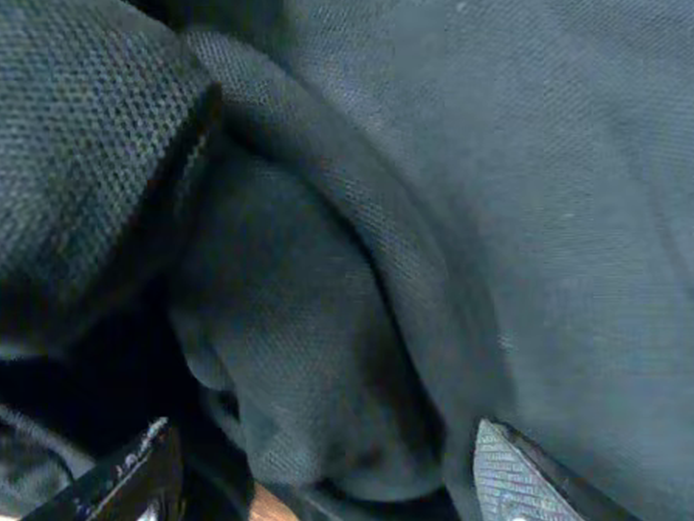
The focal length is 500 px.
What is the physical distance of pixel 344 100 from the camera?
0.115 metres

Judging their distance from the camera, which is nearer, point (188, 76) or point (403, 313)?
point (188, 76)

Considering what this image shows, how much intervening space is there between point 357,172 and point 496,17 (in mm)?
51

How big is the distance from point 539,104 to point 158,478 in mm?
107

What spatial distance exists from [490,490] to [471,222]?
2.17 inches

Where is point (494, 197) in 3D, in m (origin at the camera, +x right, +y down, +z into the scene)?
(0.033, -0.014, 0.114)

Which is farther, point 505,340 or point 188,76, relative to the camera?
point 505,340

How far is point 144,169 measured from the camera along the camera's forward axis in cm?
7.6

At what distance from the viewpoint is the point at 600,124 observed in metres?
0.112

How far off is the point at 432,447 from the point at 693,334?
0.061 m

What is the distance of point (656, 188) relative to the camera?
11.0 centimetres

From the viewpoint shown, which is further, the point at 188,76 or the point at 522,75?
the point at 522,75

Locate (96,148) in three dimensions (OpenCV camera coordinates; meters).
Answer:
(-0.037, -0.017, 0.074)

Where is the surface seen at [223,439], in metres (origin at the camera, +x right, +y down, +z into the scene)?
(-0.031, 0.045, 0.126)

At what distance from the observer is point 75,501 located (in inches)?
2.41

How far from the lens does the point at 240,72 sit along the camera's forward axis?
3.87 inches

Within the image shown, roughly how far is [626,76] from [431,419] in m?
0.088

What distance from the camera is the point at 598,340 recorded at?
112mm

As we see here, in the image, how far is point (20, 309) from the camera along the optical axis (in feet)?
0.243

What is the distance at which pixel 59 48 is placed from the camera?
0.072 meters
